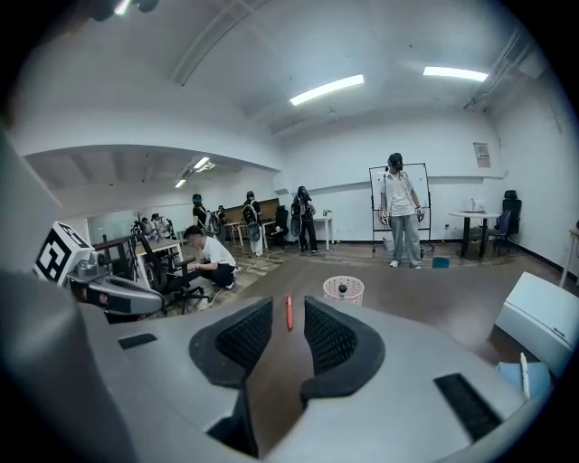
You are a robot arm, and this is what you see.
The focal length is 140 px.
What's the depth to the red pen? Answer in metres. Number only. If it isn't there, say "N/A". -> 0.33
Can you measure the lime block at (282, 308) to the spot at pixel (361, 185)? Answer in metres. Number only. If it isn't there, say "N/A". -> N/A
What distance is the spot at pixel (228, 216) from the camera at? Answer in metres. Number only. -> 5.57
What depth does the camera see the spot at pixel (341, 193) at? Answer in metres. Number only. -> 3.12
